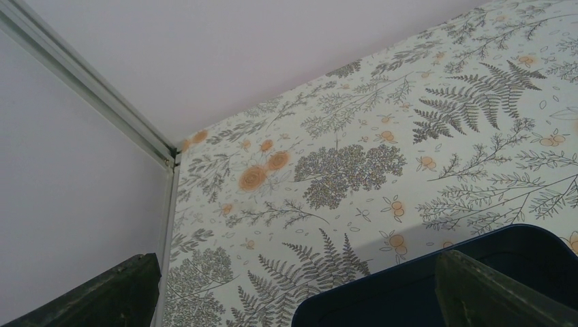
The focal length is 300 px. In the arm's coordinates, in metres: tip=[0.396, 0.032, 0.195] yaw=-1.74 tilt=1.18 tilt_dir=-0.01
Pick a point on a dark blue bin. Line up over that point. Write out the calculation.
Dark blue bin: pixel (390, 299)
Where the gripper would land: below the picture
Gap right in the picture ≈ 0.015 m
Gap up in the picture ≈ 0.038 m
Picture right, in the arm's axes = (cos(yaw), sin(yaw)) = (cos(-1.74), sin(-1.74)) = (-0.168, -0.986)
Picture up, in the arm's axes = (-sin(yaw), cos(yaw)) = (0.986, -0.168)
Move = gap right · picture right + gap up · picture up = 0.015 · (-0.168, -0.986) + 0.038 · (0.986, -0.168) = (0.035, -0.021) m
Goal = tip + move = (0.396, 0.032) + (0.035, -0.021) = (0.431, 0.011) m
Distance to move = √(0.035² + (-0.021)²) = 0.041 m
Already lined up (within 0.02 m)? 0.041 ≥ 0.02, so no
